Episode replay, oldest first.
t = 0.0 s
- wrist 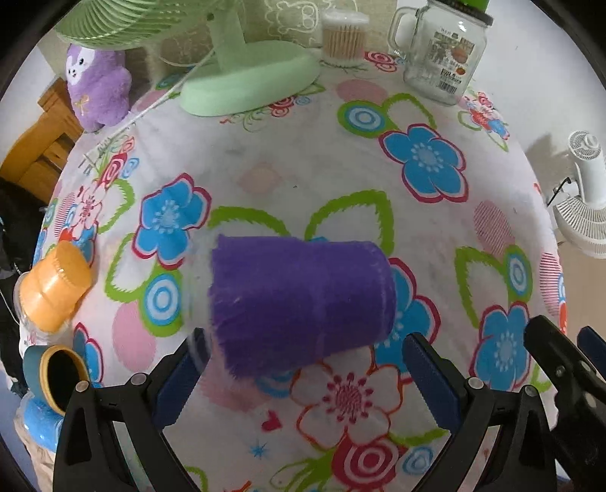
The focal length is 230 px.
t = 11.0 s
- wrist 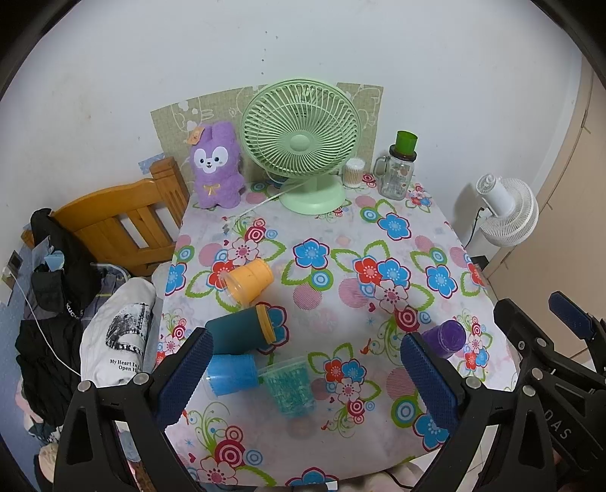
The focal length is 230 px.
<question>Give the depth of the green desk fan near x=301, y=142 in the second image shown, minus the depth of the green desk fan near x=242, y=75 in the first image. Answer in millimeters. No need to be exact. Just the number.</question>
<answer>178</answer>
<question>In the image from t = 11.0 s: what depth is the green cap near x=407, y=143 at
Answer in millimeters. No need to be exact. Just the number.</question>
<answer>466</answer>
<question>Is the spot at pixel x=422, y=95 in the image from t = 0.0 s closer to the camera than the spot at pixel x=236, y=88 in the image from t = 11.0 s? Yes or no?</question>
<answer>yes</answer>
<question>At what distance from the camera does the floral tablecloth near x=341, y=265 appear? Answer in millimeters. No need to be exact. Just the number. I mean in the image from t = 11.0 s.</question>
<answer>469</answer>
